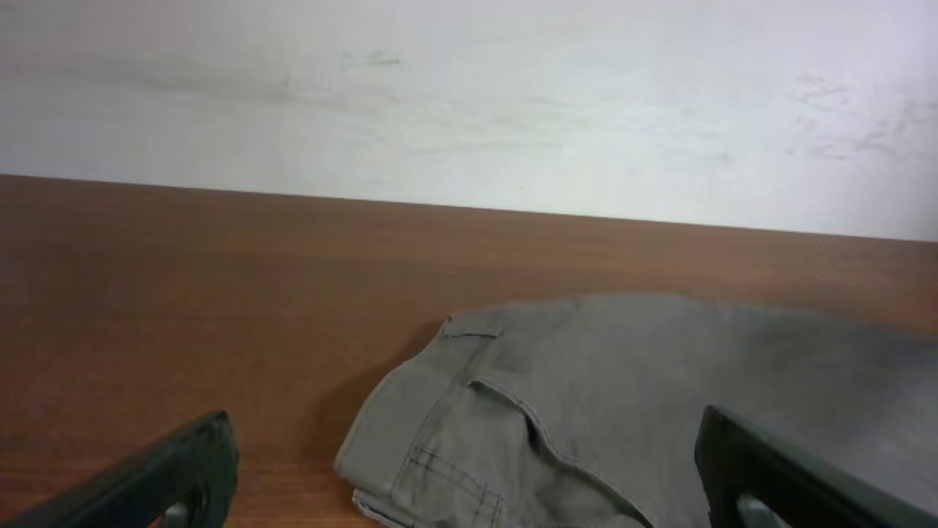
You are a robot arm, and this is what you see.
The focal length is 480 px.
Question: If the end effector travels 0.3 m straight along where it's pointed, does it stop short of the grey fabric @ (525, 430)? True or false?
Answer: false

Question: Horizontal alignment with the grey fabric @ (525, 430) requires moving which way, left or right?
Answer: right

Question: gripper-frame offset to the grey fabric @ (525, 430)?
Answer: right 0.036 m, then down 0.160 m, then forward 0.159 m

